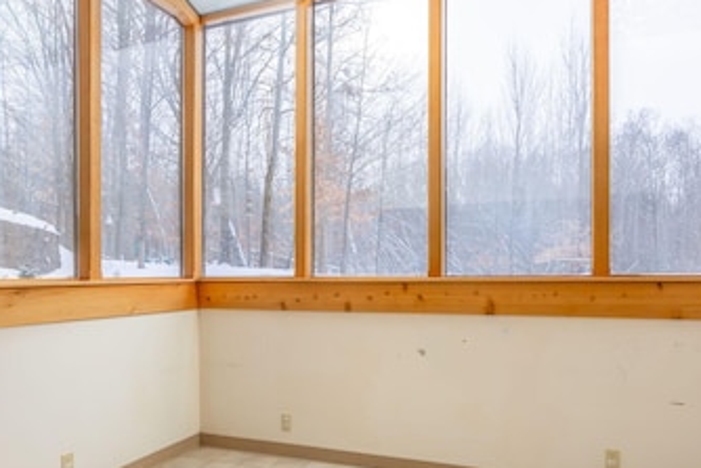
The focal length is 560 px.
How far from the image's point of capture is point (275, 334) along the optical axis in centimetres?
356

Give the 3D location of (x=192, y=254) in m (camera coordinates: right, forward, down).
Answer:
(-1.08, 3.81, 0.16)

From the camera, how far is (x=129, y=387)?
3.13 meters

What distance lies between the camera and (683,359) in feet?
8.89

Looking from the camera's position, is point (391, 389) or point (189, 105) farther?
point (189, 105)

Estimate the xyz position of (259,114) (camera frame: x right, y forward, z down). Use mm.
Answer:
(-606, 3798, -774)

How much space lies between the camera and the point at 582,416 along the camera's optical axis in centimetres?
285

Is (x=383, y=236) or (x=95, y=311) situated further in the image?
(x=383, y=236)

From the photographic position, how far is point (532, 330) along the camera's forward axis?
117 inches

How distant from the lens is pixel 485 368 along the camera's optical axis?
3.05 metres

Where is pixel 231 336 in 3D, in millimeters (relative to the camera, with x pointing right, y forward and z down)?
(-787, 3678, 693)

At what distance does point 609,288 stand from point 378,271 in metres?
1.29

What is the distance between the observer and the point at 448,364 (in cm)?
313

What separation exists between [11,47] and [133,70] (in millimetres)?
818

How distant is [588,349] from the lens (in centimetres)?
286

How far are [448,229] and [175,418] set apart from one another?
6.80 feet

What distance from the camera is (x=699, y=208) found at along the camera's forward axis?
285 centimetres

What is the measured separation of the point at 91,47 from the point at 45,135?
0.57m

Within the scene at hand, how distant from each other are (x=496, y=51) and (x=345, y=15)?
1.00 metres

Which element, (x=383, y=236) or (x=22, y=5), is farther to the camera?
(x=383, y=236)

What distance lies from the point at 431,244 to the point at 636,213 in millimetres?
1084
